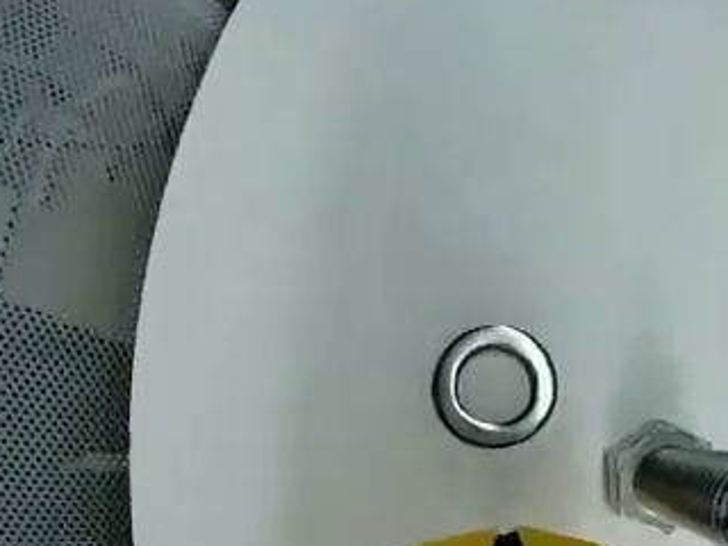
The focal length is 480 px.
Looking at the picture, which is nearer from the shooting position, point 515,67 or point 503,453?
point 503,453

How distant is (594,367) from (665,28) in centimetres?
15.4

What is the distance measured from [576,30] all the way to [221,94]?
15.5 centimetres

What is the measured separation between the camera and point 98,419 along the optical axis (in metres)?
0.183

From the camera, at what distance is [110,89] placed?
0.190 meters

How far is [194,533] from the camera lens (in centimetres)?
14.6

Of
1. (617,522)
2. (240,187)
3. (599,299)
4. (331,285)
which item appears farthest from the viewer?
(240,187)

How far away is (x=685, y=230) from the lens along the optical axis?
13.3 centimetres

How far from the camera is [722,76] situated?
0.482 ft

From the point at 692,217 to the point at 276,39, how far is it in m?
0.192

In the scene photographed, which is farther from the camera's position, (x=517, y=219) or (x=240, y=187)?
(x=240, y=187)

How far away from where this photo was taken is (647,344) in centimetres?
12.6

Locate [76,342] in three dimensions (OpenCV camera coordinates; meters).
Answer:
(-0.129, 0.025, 0.183)

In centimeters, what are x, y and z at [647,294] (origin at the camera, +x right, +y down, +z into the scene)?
(8.7, 0.6, 13.1)

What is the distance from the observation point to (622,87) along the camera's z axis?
155 millimetres

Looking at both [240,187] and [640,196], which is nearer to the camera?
[640,196]

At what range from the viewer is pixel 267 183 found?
0.178 meters

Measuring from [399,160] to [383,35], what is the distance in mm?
67

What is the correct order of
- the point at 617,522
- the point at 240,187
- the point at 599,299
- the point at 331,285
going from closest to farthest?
the point at 617,522 → the point at 599,299 → the point at 331,285 → the point at 240,187

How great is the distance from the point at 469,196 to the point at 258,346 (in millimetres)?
86

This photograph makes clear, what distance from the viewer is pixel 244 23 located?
8.56 inches

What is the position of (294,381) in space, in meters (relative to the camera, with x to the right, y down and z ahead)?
(-0.023, 0.034, 0.152)

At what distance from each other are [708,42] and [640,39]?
35mm
